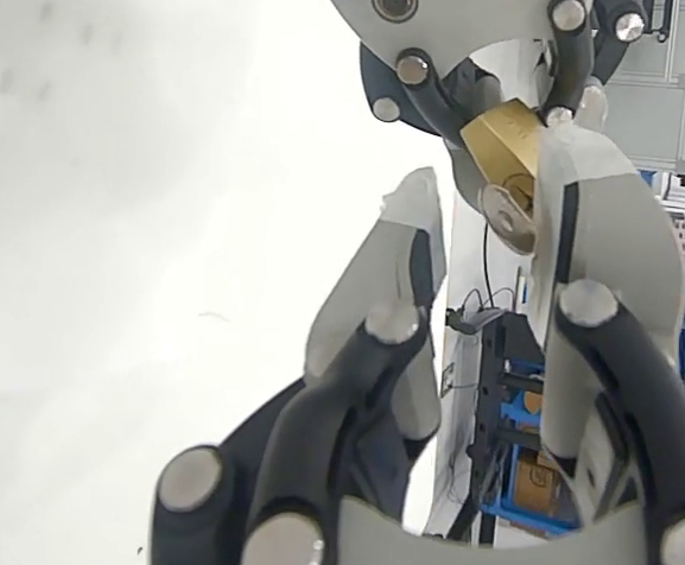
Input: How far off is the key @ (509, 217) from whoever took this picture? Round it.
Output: The depth is 6 in.
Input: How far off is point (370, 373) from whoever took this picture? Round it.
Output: The depth is 3 in.
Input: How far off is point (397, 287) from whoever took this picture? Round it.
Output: The depth is 4 in.
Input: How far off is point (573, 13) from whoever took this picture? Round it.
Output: The depth is 5 in.
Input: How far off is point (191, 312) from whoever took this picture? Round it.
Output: The depth is 13 in.
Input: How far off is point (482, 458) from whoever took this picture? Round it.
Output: The depth is 102 in.
